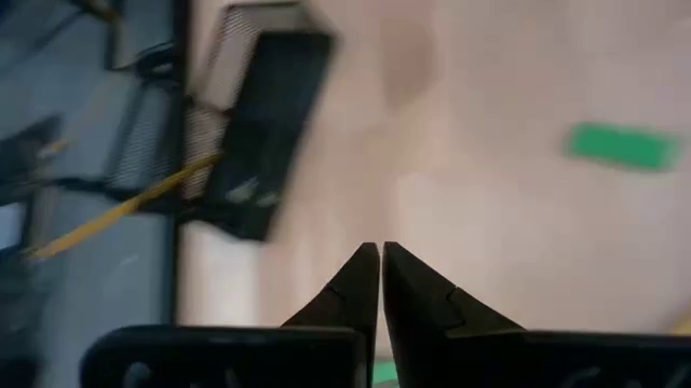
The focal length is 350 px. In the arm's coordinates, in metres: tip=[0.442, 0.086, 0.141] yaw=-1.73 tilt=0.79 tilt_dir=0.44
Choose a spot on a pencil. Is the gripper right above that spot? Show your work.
Pencil: pixel (119, 210)
Spot straight below the gripper: (473, 278)
Offset right in the picture ≈ -0.218 m
Offset up in the picture ≈ 0.048 m
Picture right, in the arm's axes = (cos(yaw), sin(yaw)) = (cos(-1.73), sin(-1.73)) = (-0.159, -0.987)
Picture up, in the arm's axes = (-sin(yaw), cos(yaw)) = (0.987, -0.159)
Move = offset right × picture right + offset up × picture up = -0.218 × (-0.159, -0.987) + 0.048 × (0.987, -0.159) = (0.082, 0.208) m
Target = tip + move = (0.442, 0.086) + (0.082, 0.208) = (0.524, 0.294) m
Distance to move = √(0.082² + 0.208²) = 0.224 m
Lined up (within 0.02 m)? 0.224 ≥ 0.02, so no
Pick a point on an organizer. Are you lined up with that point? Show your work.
Organizer: pixel (265, 128)
Spot straight below the gripper: (473, 278)
Offset right in the picture ≈ -0.153 m
Offset up in the picture ≈ 0.129 m
Picture right, in the arm's axes = (cos(yaw), sin(yaw)) = (cos(-1.73), sin(-1.73)) = (-0.159, -0.987)
Picture up, in the arm's axes = (-sin(yaw), cos(yaw)) = (0.987, -0.159)
Move = offset right × picture right + offset up × picture up = -0.153 × (-0.159, -0.987) + 0.129 × (0.987, -0.159) = (0.152, 0.131) m
Target = tip + move = (0.442, 0.086) + (0.152, 0.131) = (0.594, 0.217) m
Distance to move = √(0.152² + 0.131²) = 0.201 m
Lined up (within 0.02 m)? 0.201 ≥ 0.02, so no
